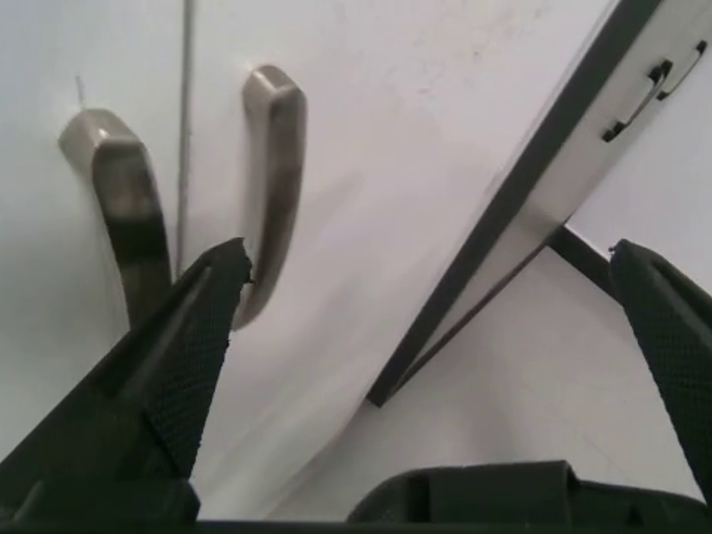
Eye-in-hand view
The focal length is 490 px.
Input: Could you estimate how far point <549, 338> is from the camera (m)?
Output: About 1.083m.
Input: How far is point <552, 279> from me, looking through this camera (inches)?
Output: About 47.4in.
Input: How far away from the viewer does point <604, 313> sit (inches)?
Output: About 47.1in.
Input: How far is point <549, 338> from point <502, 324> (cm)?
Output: About 13.1cm.
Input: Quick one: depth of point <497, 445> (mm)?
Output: About 878mm.
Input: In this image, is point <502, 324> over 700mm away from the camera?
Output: Yep.
